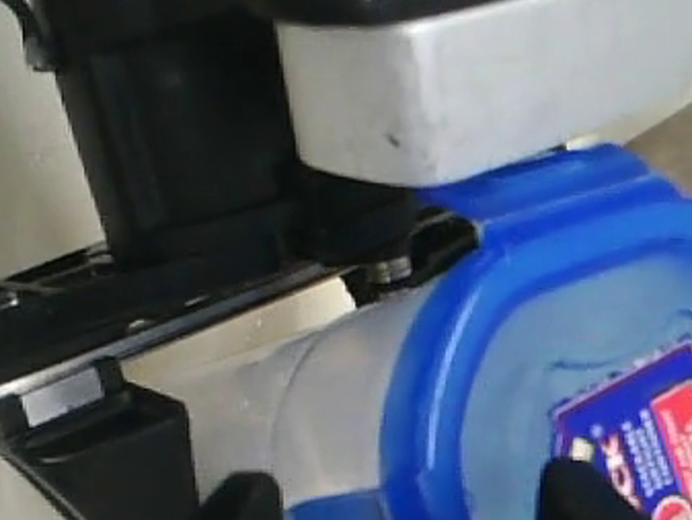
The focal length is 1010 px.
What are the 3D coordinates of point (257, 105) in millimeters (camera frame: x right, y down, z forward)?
(-15, -27, 177)

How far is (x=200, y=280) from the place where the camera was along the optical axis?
18.3 centimetres

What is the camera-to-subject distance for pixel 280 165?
181mm

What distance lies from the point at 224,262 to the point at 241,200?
1.2 cm

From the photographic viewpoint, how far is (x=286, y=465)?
0.154m

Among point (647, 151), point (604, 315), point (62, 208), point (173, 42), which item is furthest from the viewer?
point (647, 151)

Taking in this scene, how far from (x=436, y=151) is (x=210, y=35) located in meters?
0.052

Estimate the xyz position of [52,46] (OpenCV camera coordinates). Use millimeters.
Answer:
(-51, -37, 179)

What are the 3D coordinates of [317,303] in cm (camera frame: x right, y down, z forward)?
(-0.9, 1.3, 30.3)

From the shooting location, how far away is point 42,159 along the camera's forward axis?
0.882 ft

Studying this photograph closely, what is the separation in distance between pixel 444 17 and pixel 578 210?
3.6cm

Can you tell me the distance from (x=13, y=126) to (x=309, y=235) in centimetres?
12.1

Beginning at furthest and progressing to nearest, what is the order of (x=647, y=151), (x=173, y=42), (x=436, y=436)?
1. (x=647, y=151)
2. (x=173, y=42)
3. (x=436, y=436)

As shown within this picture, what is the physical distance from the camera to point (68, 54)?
176 millimetres

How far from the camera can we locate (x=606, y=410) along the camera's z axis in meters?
0.146

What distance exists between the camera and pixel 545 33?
0.143 metres

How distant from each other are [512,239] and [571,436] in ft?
0.095

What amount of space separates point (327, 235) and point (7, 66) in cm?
13.3

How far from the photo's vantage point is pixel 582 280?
0.146 metres

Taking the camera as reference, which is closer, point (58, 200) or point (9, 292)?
point (9, 292)

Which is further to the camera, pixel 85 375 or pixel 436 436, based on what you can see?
pixel 85 375

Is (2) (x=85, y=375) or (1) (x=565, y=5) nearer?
(1) (x=565, y=5)

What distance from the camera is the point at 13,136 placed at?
0.267 m
